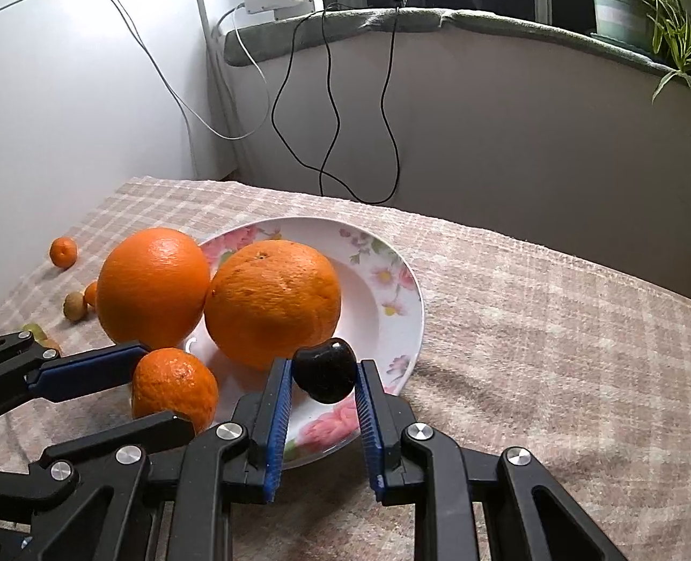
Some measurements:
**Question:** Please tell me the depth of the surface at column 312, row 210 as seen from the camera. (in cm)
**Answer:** 31.1

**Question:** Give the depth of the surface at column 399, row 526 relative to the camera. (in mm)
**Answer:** 118

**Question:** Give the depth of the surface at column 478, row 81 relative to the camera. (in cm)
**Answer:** 39.5

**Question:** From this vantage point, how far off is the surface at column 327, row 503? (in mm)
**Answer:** 129

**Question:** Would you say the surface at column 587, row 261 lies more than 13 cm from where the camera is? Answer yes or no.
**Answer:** Yes

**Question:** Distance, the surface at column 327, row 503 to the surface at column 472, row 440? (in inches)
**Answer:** 3.1

